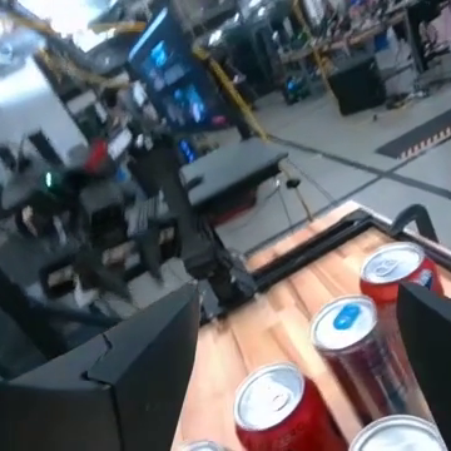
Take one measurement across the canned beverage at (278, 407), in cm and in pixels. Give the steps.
Real size ≈ 6.3 cm
Opposite edges: (234, 407), (326, 407)
Size in the image = 326 − 234 = 92 px
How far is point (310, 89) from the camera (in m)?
5.508
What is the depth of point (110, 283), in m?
0.502
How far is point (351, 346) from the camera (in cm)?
26.6
